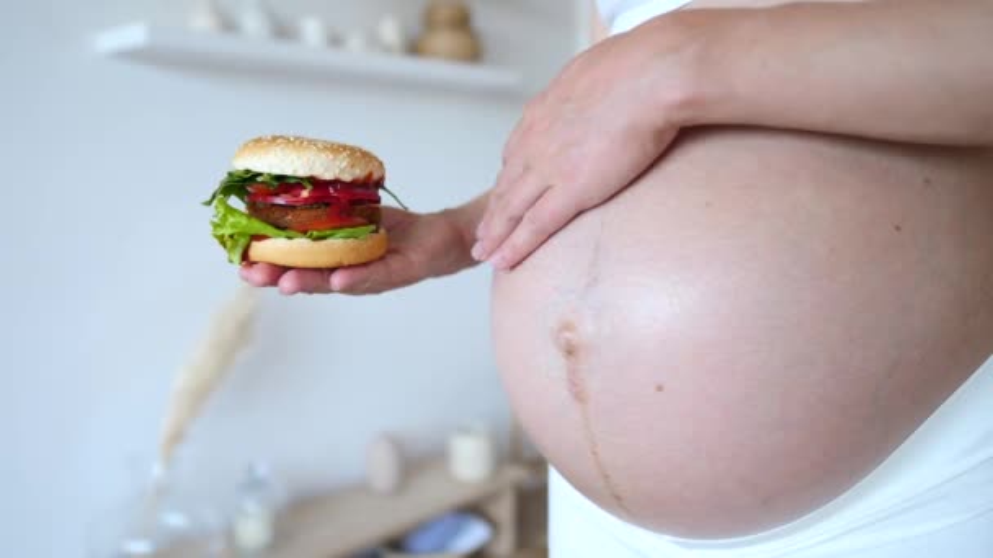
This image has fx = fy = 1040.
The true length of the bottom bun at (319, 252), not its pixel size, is 3.5 inches.
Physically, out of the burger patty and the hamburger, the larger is the hamburger.
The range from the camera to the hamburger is 27.6 inches.
